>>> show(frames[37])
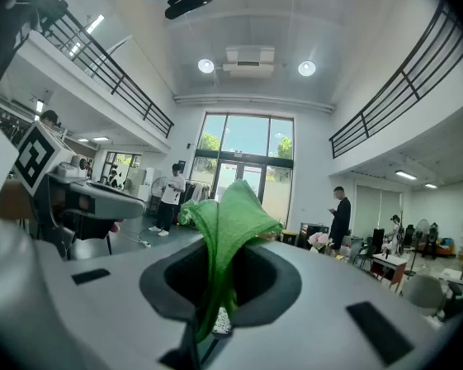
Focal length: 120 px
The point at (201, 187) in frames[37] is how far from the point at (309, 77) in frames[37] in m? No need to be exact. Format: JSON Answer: {"estimate_m": 5.1}
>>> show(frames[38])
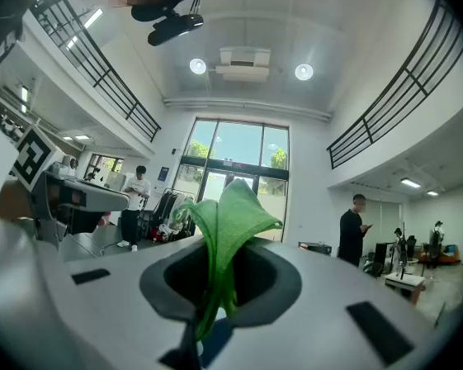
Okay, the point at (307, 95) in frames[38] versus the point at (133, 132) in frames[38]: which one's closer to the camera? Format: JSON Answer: {"estimate": "point at (133, 132) in frames[38]"}
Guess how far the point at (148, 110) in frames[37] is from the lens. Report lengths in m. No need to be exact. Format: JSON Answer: {"estimate_m": 2.9}
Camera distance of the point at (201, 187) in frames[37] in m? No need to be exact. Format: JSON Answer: {"estimate_m": 3.5}
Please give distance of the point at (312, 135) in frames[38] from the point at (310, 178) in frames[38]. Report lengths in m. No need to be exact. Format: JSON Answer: {"estimate_m": 1.5}
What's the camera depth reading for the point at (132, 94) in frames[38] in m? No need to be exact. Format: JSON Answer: {"estimate_m": 2.3}
